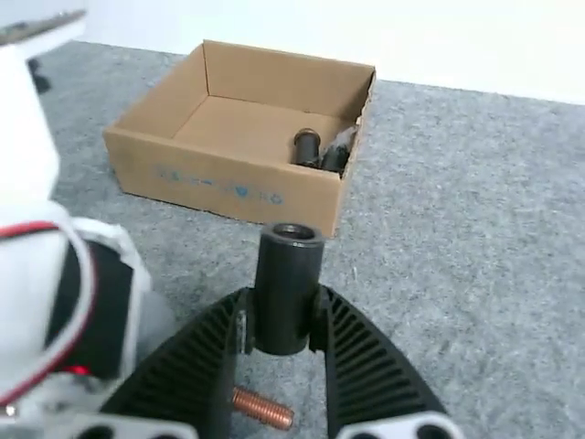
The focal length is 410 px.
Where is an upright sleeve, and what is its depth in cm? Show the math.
Pixel: (288, 266)
Endpoints: (254, 284), (316, 293)
Size in the image = √((316 - 254)² + (293 - 284)²) = 63 px
True size ≈ 1.9 cm
Depth = focal length × true size / size in the image = 410 × 1.9 / 63 = 12.4 cm
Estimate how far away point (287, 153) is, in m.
0.33
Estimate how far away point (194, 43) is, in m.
0.45
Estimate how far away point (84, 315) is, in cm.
9.3
